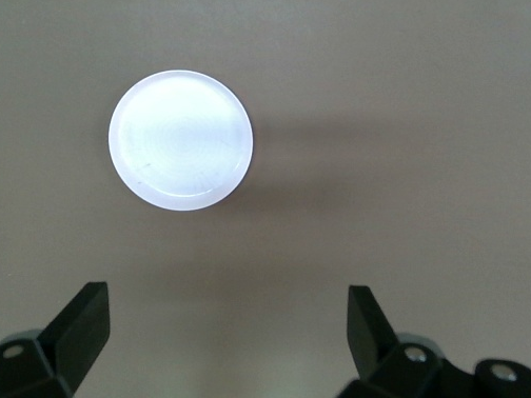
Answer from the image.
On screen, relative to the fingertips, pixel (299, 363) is lower.
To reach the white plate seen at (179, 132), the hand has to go left.
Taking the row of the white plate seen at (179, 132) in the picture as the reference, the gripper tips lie below it.
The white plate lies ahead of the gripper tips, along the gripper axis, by 15 in.
